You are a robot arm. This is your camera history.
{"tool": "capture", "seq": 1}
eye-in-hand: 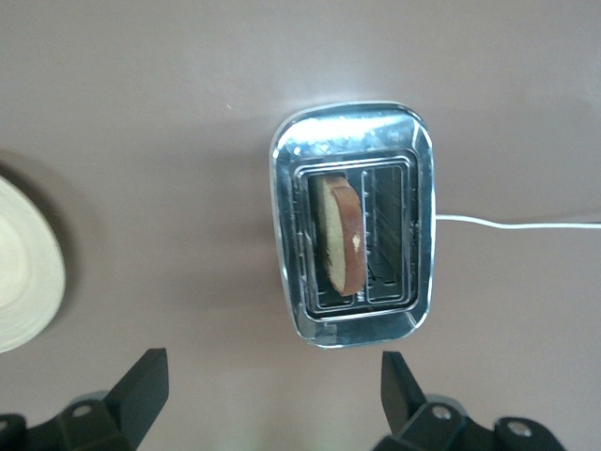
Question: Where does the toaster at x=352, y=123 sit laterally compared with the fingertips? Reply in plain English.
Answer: Best guess: 2.2 inches right.

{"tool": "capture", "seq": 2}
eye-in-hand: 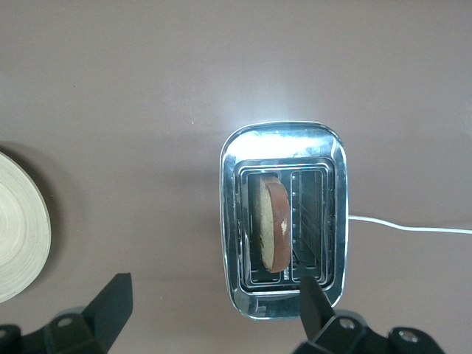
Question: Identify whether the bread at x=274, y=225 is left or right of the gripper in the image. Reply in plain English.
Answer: Going by the photo, right.

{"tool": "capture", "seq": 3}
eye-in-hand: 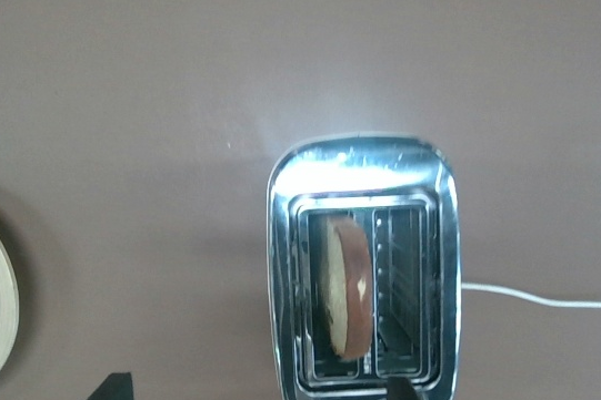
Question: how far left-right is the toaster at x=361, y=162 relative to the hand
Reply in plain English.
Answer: 2.6 inches right, roughly.

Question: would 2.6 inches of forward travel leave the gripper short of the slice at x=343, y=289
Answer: yes

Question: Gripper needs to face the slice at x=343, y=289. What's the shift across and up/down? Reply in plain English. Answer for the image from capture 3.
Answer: Jog 1.9 inches right and 0.1 inches up.

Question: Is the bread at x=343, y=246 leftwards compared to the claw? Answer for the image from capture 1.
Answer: no

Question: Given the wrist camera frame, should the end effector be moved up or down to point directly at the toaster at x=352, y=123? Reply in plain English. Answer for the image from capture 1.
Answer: Head up to aim at the toaster at x=352, y=123.

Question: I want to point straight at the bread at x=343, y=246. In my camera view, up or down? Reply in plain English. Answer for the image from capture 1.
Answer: Up, in the image.

